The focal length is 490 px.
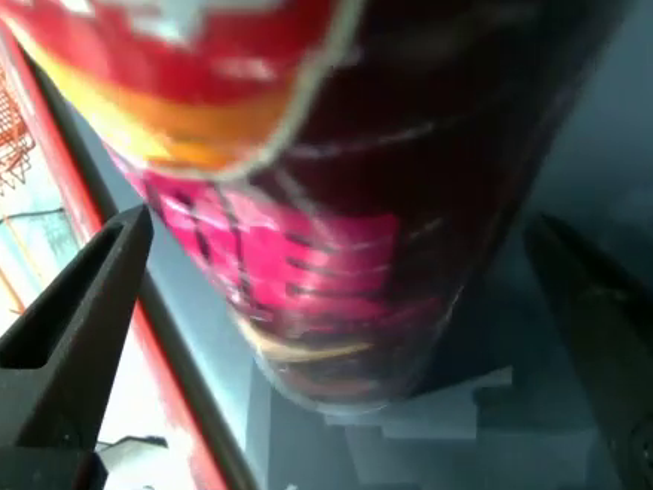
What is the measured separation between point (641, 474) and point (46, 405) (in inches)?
3.76

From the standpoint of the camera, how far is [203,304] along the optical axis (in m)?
0.193

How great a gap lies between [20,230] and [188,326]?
1351mm

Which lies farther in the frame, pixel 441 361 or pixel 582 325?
pixel 441 361

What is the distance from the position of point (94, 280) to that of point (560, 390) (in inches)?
6.10

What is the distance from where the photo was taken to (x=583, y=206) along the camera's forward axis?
20.2cm

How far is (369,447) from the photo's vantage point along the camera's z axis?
0.548 ft

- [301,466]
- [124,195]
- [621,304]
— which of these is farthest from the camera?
[124,195]

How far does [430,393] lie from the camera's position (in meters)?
0.174

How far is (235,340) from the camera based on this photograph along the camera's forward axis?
185 millimetres

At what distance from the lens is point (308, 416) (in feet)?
0.564

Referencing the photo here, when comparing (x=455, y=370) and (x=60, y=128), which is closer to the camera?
(x=455, y=370)

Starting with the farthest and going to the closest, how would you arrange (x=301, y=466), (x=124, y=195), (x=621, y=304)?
(x=124, y=195) → (x=301, y=466) → (x=621, y=304)

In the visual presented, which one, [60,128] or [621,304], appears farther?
[60,128]

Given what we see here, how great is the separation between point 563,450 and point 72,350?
0.157 meters

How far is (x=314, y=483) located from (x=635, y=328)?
0.383ft

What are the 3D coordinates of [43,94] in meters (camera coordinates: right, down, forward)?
(-0.151, -0.080, 0.252)

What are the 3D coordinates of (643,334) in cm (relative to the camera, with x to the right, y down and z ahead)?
(5.2, 1.5, 8.2)

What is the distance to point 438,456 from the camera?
0.542 feet

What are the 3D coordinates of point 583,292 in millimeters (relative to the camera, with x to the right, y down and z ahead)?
(50, 9, 96)

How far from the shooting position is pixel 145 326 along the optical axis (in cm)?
19.1

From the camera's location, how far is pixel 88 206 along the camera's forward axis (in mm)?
215

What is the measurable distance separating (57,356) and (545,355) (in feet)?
0.522
